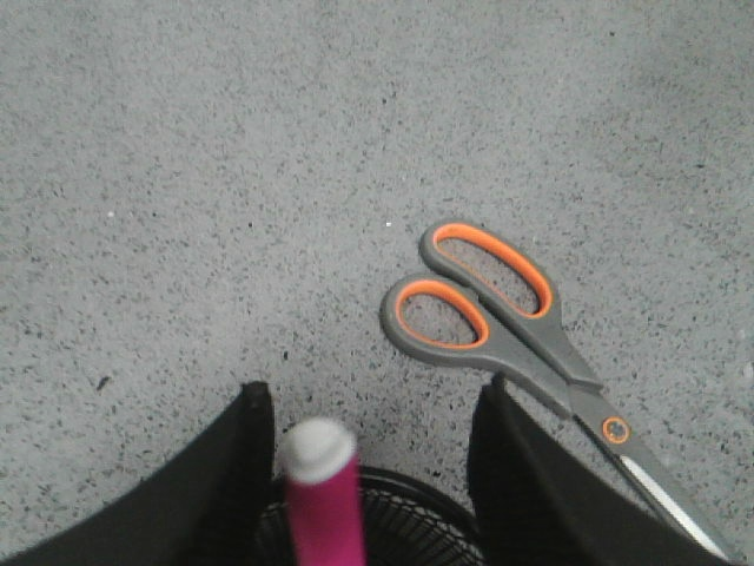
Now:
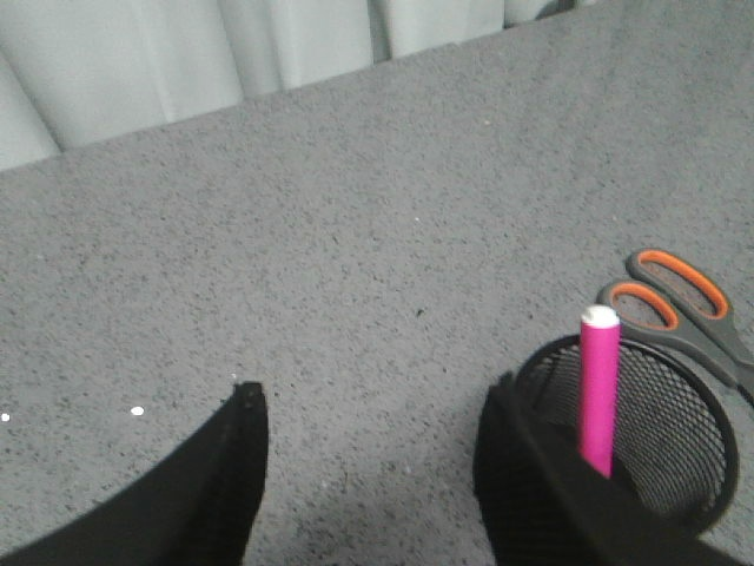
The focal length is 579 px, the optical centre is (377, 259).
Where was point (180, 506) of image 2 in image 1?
on the gripper
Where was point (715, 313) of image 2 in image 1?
[537, 305]
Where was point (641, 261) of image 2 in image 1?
[438, 241]
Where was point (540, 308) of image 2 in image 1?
[299, 338]
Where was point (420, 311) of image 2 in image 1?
[103, 380]
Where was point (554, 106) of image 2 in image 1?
[321, 18]
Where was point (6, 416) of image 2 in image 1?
out of view
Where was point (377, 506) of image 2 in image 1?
out of view
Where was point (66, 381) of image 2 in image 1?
out of view
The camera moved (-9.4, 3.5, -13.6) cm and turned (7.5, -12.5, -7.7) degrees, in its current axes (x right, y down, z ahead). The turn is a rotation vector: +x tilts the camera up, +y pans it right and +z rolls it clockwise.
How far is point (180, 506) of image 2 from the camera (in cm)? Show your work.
Match in image 1: it moves with the camera, so can't triangulate
Estimated depth ≈ 7.1 cm
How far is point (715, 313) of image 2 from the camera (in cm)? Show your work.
Match in image 1: (537, 305)
Lens distortion: small
Without the rotation = (537, 305) rotated by (-7.5, 12.5, 7.7) degrees = (675, 423)
Disparity in y = 423 - 313 = 110 px
Pixels from centre = 423 - 259 = 164 px
Depth = (focal length * move down - pixels from centre * move ahead) / disparity = (579 * 3.5 - 164 * (-13.6)) / 110 = (2026.5 - (-2230.4)) / 110 = 4256.9 / 110 = 38.7 cm
